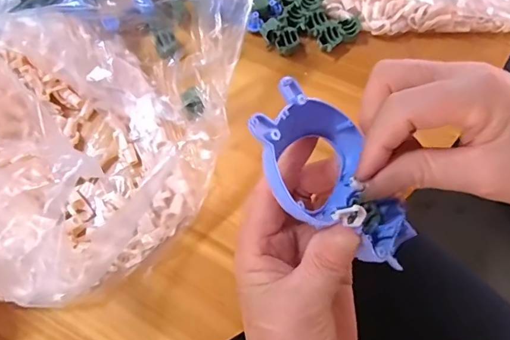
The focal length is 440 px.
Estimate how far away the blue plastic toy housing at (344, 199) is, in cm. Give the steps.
Opposite edges: (285, 77), (395, 270)
Real size ~ 11.1 cm
Size in the image = sqrt((395 - 285)**2 + (270 - 77)**2) = 222 px
Depth = focal length * real size / size in the image = 440 * 11.1 / 222 = 22.0 cm
